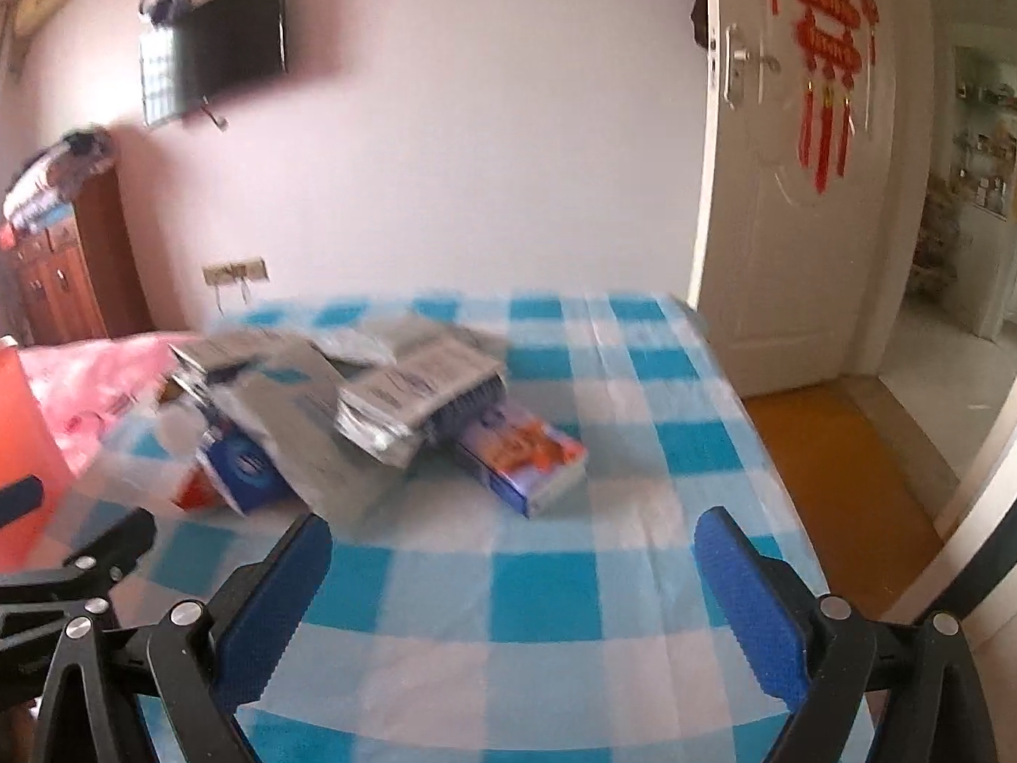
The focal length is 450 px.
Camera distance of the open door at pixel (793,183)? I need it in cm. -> 94.7 cm.
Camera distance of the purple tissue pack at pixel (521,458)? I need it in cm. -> 26.5 cm.
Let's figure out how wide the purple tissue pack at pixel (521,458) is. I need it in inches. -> 2.8 in.
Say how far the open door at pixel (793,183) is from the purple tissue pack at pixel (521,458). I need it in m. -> 1.158 m.
